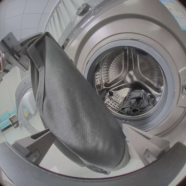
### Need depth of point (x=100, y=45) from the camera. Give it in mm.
172 millimeters

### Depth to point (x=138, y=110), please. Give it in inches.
9.4 inches

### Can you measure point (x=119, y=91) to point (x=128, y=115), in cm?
25.1 centimeters

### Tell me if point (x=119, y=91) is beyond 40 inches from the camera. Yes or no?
no

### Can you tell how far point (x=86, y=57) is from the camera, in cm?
22.6 centimeters

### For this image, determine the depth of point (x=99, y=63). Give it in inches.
10.0 inches

